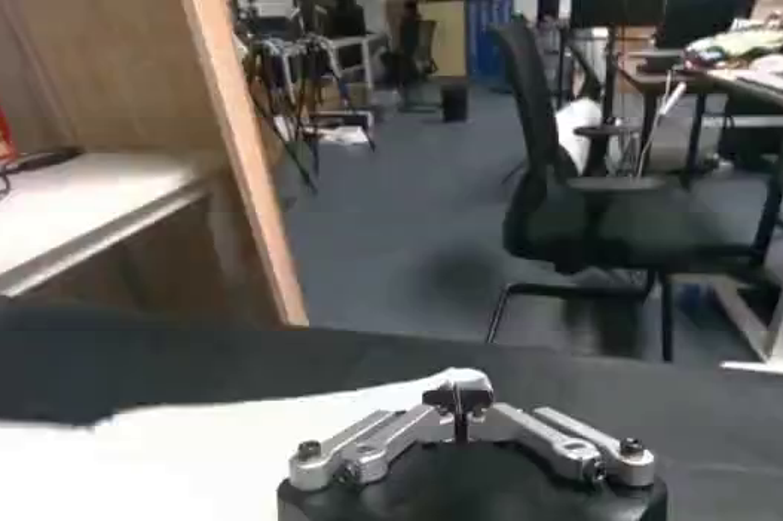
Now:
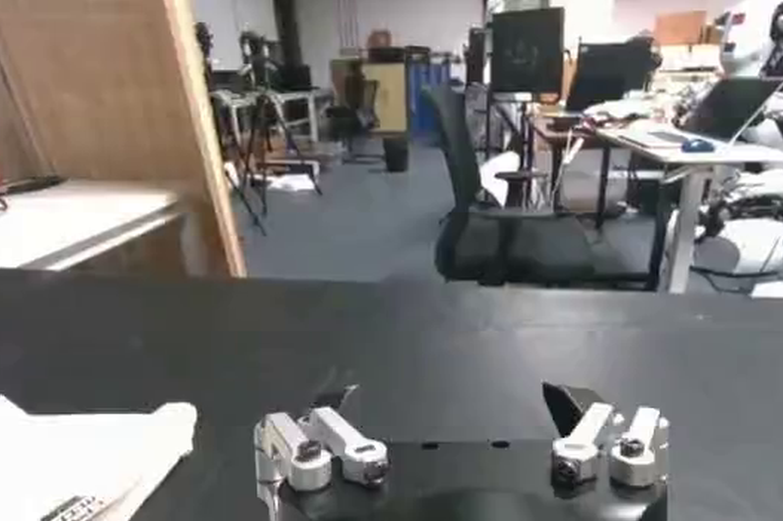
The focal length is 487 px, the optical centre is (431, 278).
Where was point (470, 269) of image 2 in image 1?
[545, 249]
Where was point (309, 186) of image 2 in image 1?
[363, 139]
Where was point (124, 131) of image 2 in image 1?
[146, 92]
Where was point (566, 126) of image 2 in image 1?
[663, 68]
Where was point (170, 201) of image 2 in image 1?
[190, 179]
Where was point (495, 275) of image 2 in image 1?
[577, 259]
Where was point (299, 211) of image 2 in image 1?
[352, 168]
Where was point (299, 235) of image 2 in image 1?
[352, 195]
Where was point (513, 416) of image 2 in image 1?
out of view
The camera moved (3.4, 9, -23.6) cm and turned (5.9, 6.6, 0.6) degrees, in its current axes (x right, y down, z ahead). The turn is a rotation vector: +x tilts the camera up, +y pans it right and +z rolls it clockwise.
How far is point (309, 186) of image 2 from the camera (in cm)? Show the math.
Same point in image 1: (363, 139)
Lens distortion: small
With the camera's turn undone = (363, 139) rotated by (-5.9, -6.6, -0.6) degrees = (306, 190)
Shift in y = 190 - 186 = 4 px, too small to triangulate
Estimated depth: about 471.4 cm
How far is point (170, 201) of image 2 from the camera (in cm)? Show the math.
Same point in image 1: (190, 179)
Lens distortion: small
With the camera's turn undone = (190, 179) rotated by (-5.9, -6.6, -0.6) degrees = (119, 228)
Shift in x = 119 - 170 = -51 px
Pixels from centre = 119 - 431 = -312 px
Depth = (focal length * move right - pixels from centre * move ahead) / shift = (487 * 3.4 - (-312) * (-23.6)) / (-51) = (1655.8 - 7363.2) / (-51) = -5707.4 / (-51) = 111.9 cm
